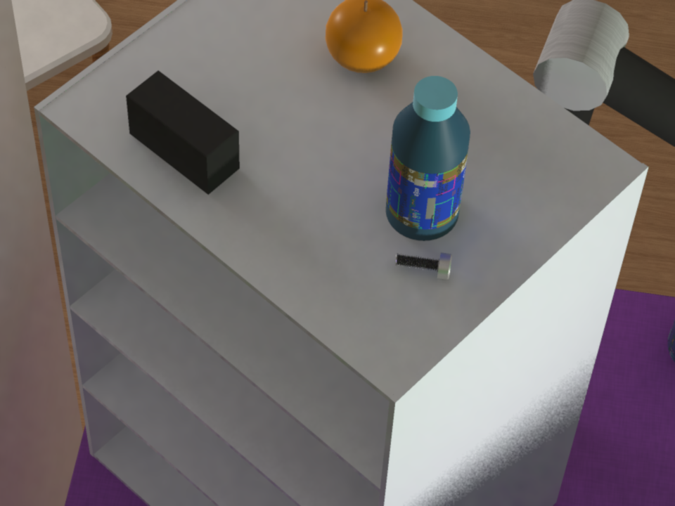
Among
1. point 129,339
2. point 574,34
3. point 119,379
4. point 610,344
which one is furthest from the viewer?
point 610,344

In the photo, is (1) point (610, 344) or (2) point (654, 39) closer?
(1) point (610, 344)

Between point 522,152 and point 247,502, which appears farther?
point 247,502

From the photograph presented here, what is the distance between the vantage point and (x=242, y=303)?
1539 mm

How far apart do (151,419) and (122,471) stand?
0.475 ft

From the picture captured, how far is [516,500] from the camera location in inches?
70.16

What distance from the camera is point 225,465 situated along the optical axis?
5.802 feet

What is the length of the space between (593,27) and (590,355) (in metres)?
0.313

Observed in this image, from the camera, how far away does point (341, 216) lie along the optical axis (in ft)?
4.659

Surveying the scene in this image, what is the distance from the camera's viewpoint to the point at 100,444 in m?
1.925

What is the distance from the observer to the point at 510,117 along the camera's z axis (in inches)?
58.20

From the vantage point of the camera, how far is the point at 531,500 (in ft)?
5.999

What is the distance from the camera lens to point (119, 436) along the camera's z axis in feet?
6.362

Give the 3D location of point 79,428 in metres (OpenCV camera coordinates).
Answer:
(-0.340, 0.231, 2.520)

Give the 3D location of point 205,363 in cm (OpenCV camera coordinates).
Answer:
(-11.5, 9.7, 166.8)

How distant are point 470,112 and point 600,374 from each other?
600mm

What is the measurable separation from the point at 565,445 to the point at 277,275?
51.3 centimetres
